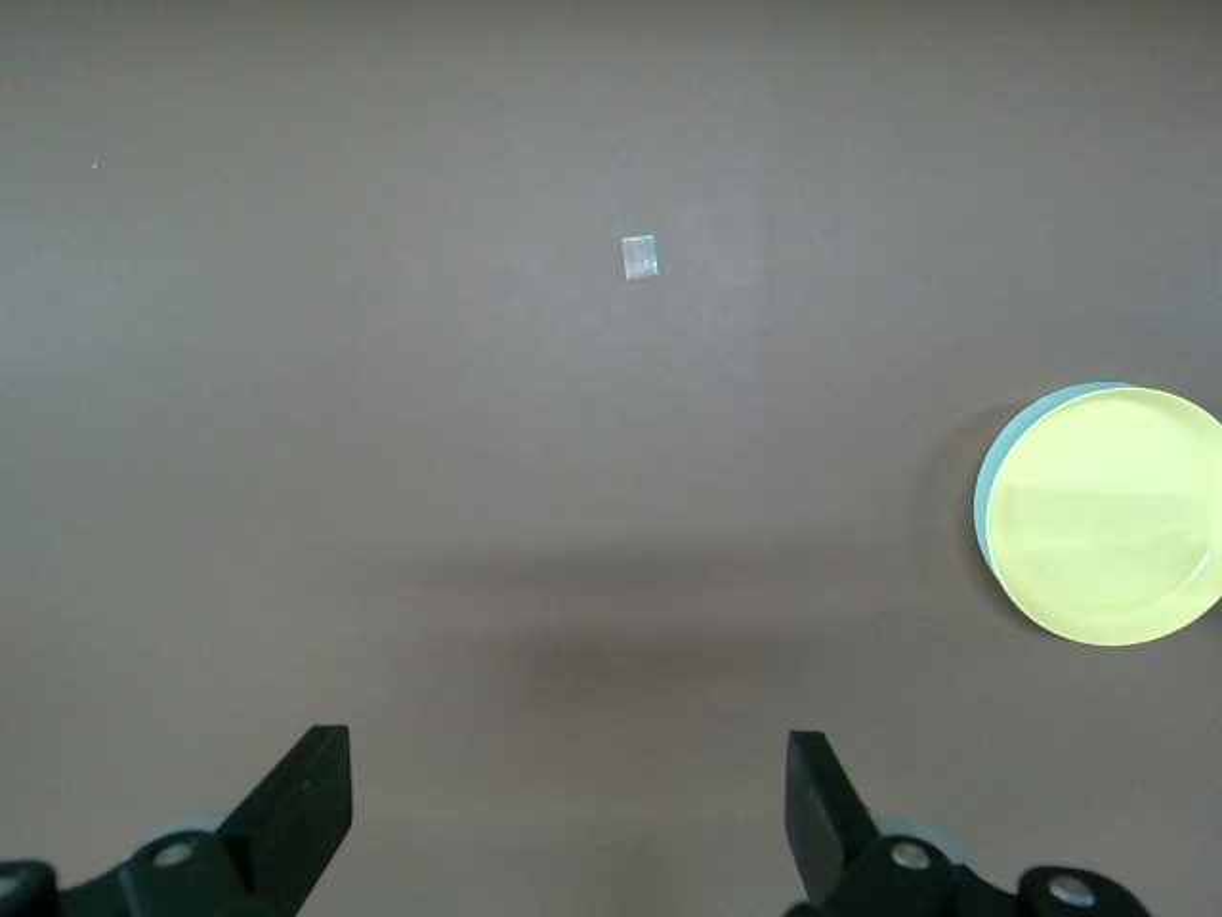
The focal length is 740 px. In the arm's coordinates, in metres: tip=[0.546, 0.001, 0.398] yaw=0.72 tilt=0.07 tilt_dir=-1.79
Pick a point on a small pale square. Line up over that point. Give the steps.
Small pale square: at (640, 258)
Where the gripper would land: (634, 480)
Offset right in the image ≈ 0.007 m
Offset up in the image ≈ 0.163 m
Image right, in the arm's axes = (cos(yaw), sin(yaw)) = (cos(0.72), sin(0.72)) = (0.752, 0.659)
Image up, in the arm's axes = (-sin(yaw), cos(yaw)) = (-0.659, 0.752)
Move = offset right × image right + offset up × image up = 0.007 × (0.752, 0.659) + 0.163 × (-0.659, 0.752) = (-0.102, 0.127) m
New position = tip + move = (0.546, 0.001) + (-0.102, 0.127) = (0.444, 0.128) m
Length of the move = √((-0.102)² + 0.127²) = 0.163 m
Lined up before the move (within 0.02 m)? 0.163 ≥ 0.02, so no
